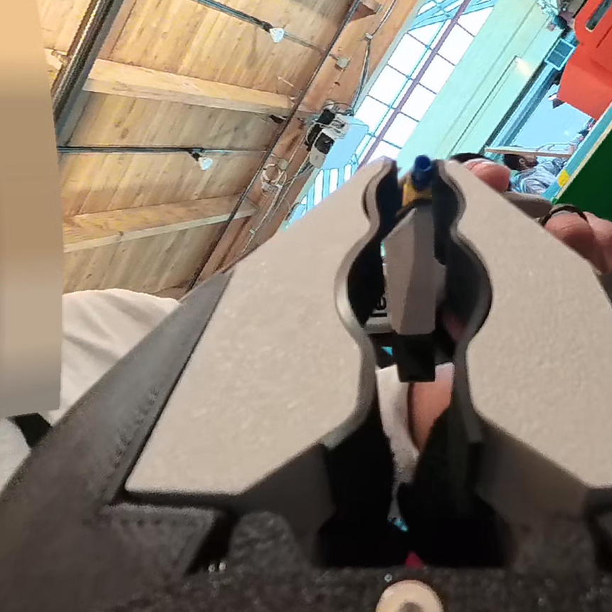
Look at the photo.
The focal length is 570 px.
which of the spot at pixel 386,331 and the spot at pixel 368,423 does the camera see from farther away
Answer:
the spot at pixel 386,331
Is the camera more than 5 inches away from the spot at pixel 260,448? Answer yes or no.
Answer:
no
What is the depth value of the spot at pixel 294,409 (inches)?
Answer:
3.0 inches
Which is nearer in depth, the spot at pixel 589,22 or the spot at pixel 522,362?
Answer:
the spot at pixel 522,362
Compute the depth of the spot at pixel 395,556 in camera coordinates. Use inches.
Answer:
10.2 inches
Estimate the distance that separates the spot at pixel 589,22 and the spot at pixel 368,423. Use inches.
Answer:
61.4 inches
